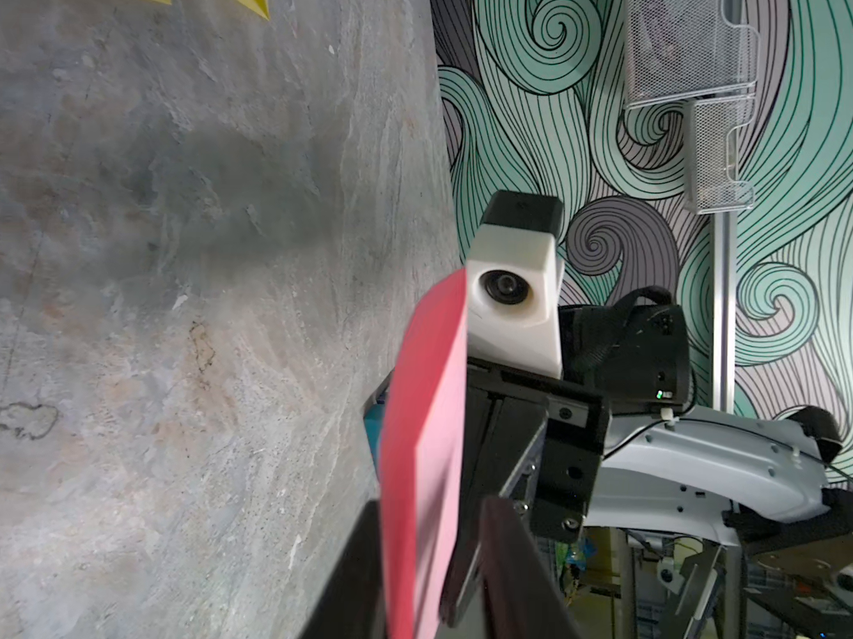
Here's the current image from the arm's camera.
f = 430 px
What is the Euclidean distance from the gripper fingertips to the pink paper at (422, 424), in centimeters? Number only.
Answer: 3.4
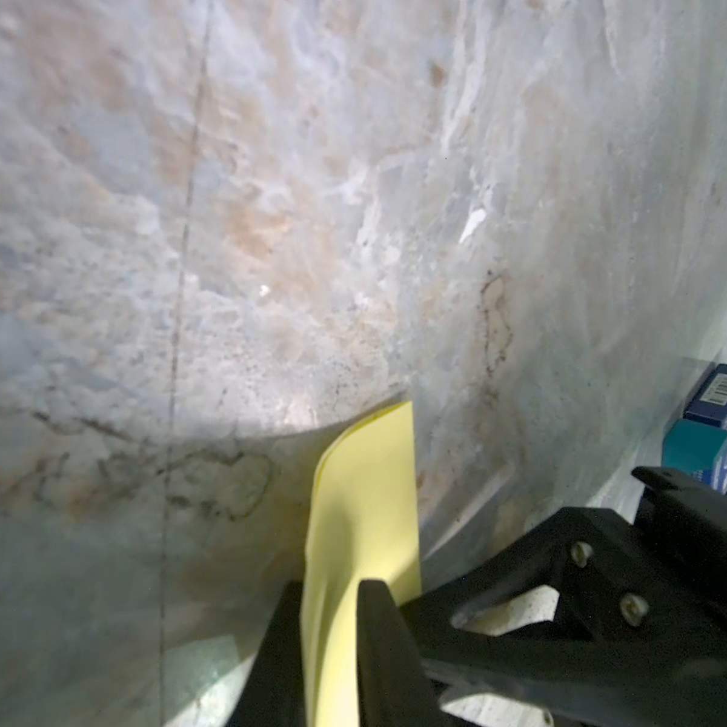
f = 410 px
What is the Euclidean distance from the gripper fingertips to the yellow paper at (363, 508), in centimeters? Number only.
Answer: 2.1
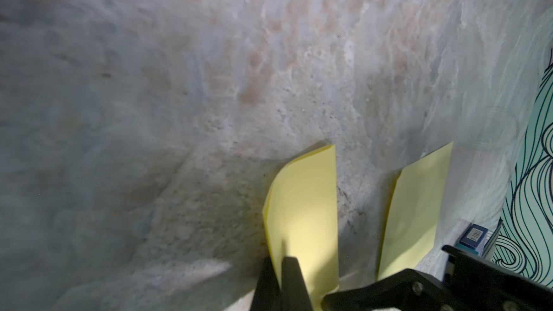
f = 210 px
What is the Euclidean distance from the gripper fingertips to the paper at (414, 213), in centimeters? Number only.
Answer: 15.0
